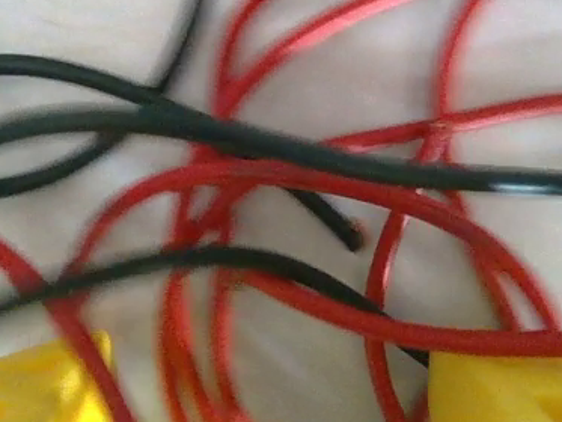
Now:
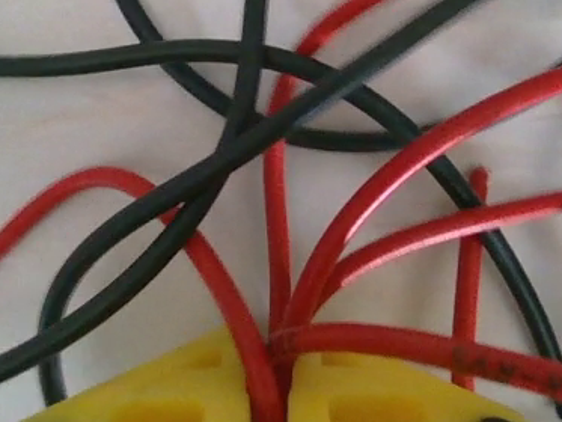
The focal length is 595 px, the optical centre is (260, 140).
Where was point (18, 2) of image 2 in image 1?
out of view
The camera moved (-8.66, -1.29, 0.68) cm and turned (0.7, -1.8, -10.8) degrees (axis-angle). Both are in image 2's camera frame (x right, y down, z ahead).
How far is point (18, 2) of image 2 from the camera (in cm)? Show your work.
Same point in image 1: out of view, so can't triangulate
Depth by eye ≈ 9.3 cm
